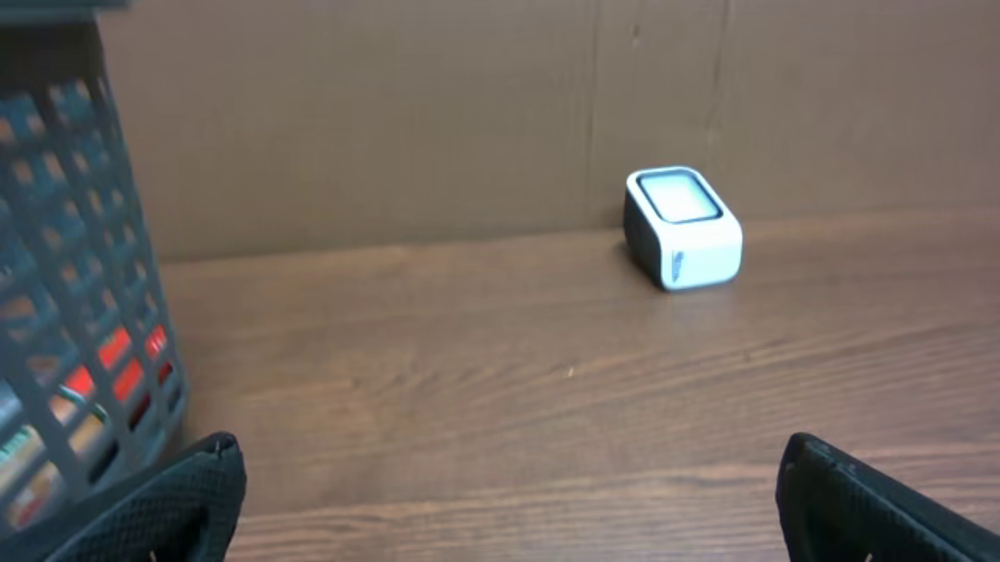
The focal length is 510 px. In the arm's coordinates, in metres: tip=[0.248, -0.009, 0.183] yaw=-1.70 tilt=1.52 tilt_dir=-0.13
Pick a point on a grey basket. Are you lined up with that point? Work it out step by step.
Grey basket: at (91, 372)
Where the gripper would land, going straight down: below the picture
Error right in the picture ≈ -0.195 m
Error up in the picture ≈ 0.120 m
Picture right, in the arm's axes = (cos(yaw), sin(yaw)) = (cos(-1.70), sin(-1.70)) = (-0.129, -0.992)
Picture up, in the arm's axes = (-sin(yaw), cos(yaw)) = (0.992, -0.129)
Move = error right × picture right + error up × picture up = -0.195 × (-0.129, -0.992) + 0.120 × (0.992, -0.129) = (0.144, 0.178) m
Target = tip + move = (0.248, -0.009) + (0.144, 0.178) = (0.392, 0.169) m
Distance to move = √(0.144² + 0.178²) = 0.229 m
Lined up (within 0.02 m)? 0.229 ≥ 0.02, so no
